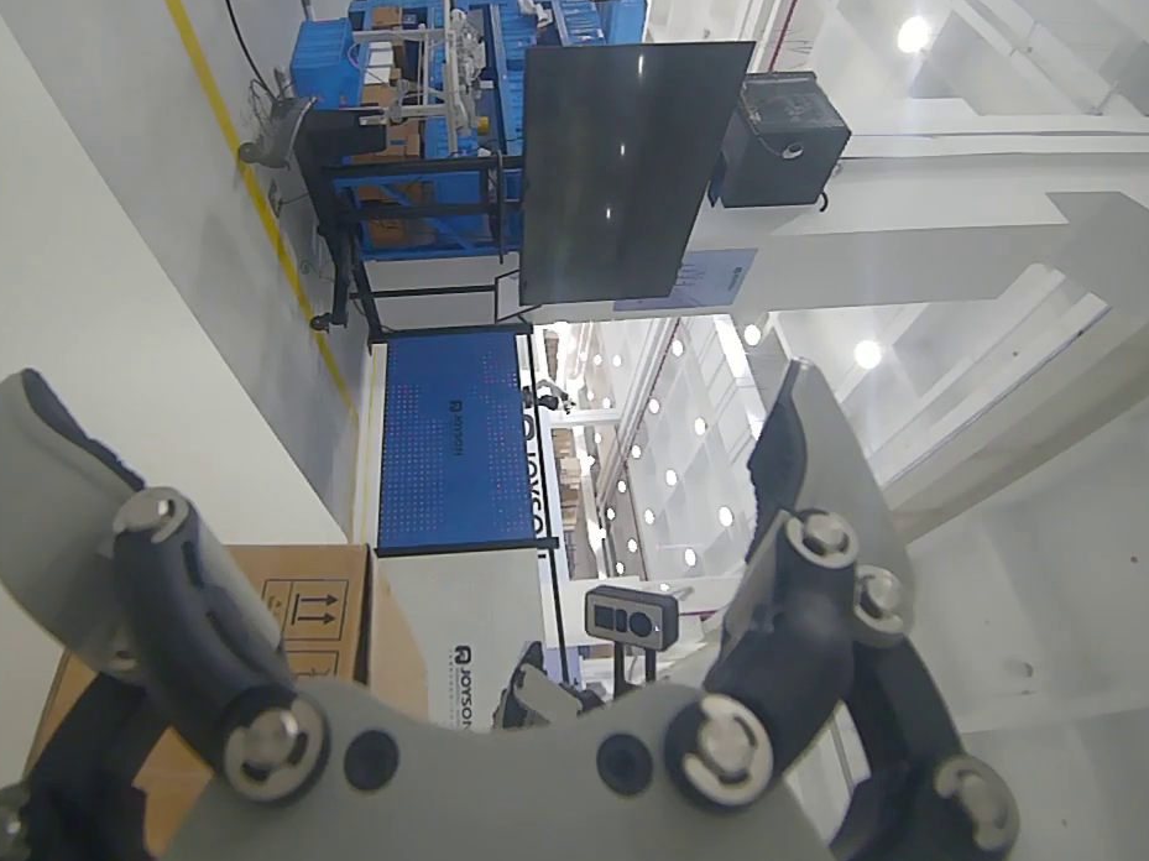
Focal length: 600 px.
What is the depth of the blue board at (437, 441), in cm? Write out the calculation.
Real span ~ 85.5 cm
Edge pixels: (382, 446), (523, 435)
Apparent span = sqrt((523 - 382)**2 + (446 - 435)**2) = 141 px
Depth = focal length * real span / apparent span = 600 * 85.5 / 141 = 363.8 cm
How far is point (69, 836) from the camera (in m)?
0.06
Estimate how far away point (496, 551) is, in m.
3.25
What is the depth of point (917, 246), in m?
3.50
